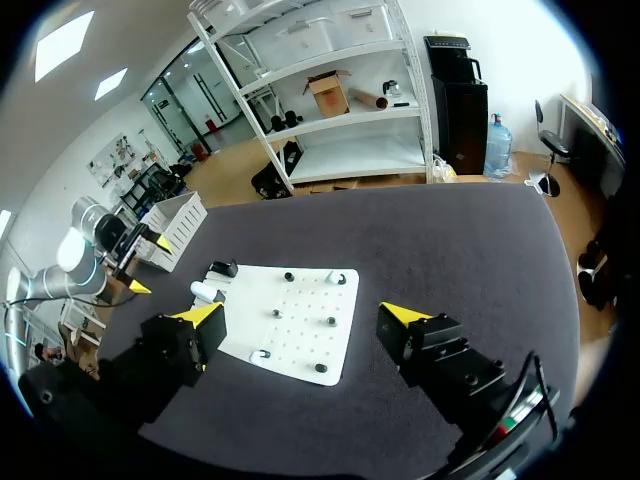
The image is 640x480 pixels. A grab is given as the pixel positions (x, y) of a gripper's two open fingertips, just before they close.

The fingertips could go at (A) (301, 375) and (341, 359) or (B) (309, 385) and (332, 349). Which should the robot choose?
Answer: B

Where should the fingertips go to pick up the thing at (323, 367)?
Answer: [[316, 379], [325, 355]]

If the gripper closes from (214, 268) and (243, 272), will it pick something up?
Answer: Yes

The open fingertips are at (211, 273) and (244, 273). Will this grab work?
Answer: Yes

